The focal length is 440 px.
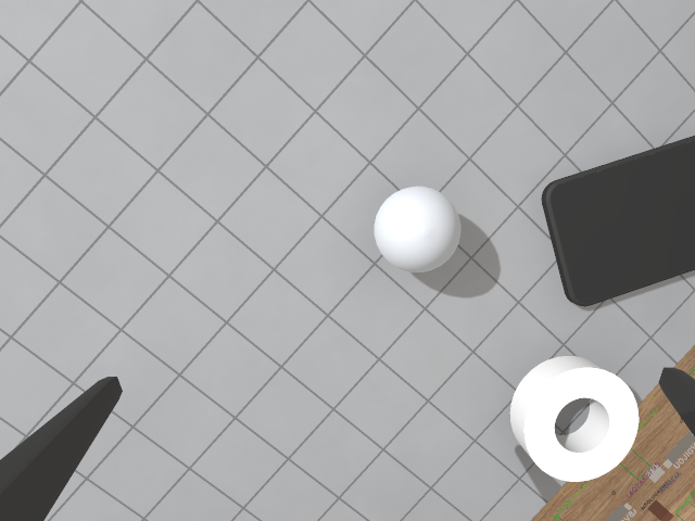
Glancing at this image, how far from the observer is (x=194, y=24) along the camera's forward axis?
0.22m

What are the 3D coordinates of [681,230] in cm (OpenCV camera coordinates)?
(18.8, -1.7, 23.7)

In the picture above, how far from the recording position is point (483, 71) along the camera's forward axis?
9.08 inches

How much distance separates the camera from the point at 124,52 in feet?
0.73

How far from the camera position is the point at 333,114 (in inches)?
9.08

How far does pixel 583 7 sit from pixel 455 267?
15.5 cm

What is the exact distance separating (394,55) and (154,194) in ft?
0.47

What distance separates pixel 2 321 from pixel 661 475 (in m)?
1.68

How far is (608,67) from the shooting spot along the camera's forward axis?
0.23 m

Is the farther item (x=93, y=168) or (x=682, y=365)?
(x=682, y=365)

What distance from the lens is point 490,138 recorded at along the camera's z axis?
9.25 inches

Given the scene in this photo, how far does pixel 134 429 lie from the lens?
247 millimetres

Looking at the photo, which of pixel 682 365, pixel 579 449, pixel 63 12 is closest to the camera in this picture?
pixel 63 12

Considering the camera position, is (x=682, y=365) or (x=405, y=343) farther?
(x=682, y=365)

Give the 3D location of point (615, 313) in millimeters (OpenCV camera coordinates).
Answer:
(158, 31, 250)

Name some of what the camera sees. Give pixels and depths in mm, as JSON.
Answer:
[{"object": "phone", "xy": [678, 207], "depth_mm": 235}, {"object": "ball", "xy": [417, 229], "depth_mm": 197}]

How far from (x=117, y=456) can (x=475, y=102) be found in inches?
10.73

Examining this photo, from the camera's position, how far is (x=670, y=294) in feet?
0.82
